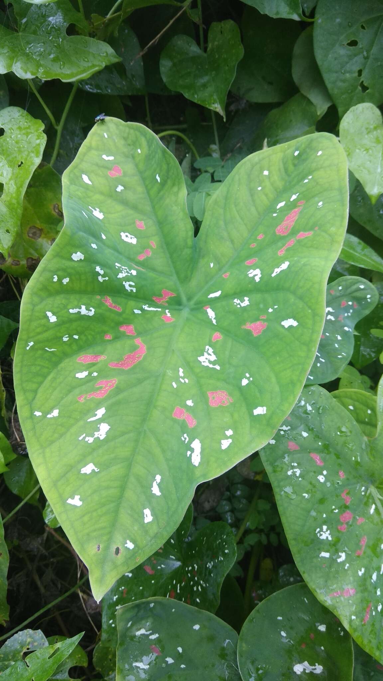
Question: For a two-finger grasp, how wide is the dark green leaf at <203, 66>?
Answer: approximately 2.3 inches

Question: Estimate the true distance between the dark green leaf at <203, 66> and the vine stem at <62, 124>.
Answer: approximately 4.0 inches

